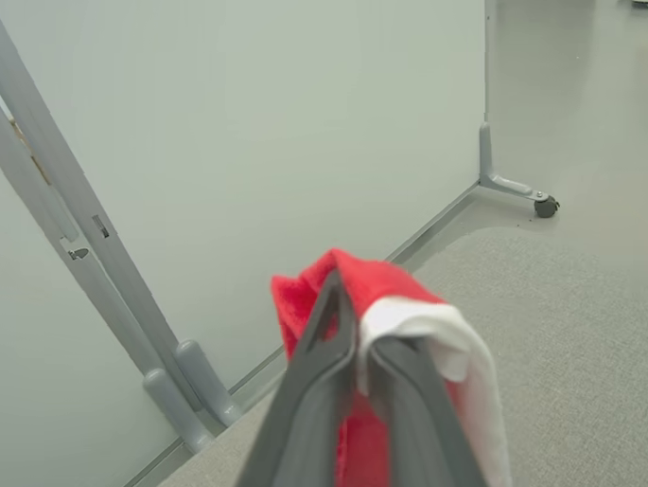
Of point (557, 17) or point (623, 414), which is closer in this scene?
point (623, 414)

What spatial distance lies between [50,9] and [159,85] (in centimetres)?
13.0

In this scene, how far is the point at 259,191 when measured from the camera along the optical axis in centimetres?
70.8

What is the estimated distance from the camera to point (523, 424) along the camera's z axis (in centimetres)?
37.6

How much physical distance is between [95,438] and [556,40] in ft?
8.057

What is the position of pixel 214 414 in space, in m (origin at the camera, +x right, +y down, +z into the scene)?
(-0.174, 0.273, 0.739)

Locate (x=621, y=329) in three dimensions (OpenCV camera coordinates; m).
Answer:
(0.293, 0.084, 0.434)

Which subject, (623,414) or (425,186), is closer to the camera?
(623,414)

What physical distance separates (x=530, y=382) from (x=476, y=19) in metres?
0.825

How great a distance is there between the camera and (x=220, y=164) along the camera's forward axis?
2.130 ft

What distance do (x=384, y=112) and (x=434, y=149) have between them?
0.650 feet

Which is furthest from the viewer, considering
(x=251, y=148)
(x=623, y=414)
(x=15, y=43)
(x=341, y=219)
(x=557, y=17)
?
(x=557, y=17)

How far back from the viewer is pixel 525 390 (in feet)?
1.320

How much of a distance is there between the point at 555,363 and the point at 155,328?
0.504m

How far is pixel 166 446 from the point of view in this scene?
2.333ft

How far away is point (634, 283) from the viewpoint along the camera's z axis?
0.479 metres

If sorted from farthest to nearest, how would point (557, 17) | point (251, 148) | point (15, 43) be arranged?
point (557, 17)
point (251, 148)
point (15, 43)

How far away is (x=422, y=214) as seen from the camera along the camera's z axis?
1.030 m

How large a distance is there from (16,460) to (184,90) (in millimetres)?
503

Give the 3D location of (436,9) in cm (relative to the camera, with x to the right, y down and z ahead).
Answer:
(21.3, -44.0, 87.1)

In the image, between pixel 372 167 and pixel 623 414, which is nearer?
pixel 623 414

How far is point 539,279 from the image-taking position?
514 mm

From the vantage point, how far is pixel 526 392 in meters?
0.400
